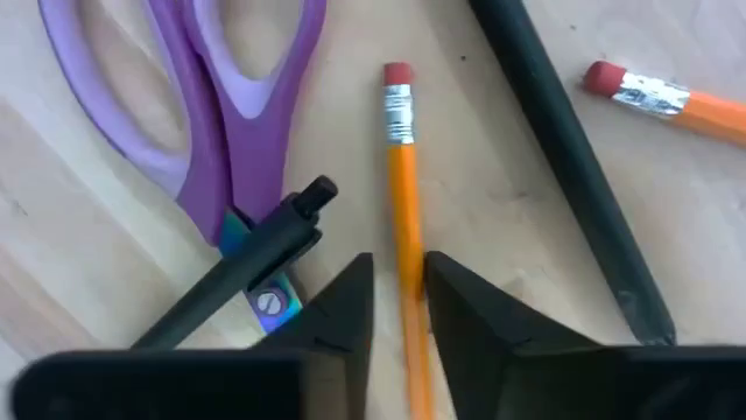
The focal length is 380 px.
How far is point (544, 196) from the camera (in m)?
0.091
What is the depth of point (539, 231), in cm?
9.4
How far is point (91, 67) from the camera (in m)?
0.099
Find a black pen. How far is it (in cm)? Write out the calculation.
Pixel: (252, 271)
Endpoints: (225, 256), (253, 289)
Apparent size = √((253 − 225)² + (289 − 256)²) = 43 px
Real size ≈ 1.2 cm
Depth = focal length × real size / apparent size = 380 × 1.2 / 43 = 10.6 cm
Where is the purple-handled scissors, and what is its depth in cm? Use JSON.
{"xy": [233, 105], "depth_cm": 9.1}
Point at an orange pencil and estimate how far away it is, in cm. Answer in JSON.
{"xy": [406, 222], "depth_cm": 9.5}
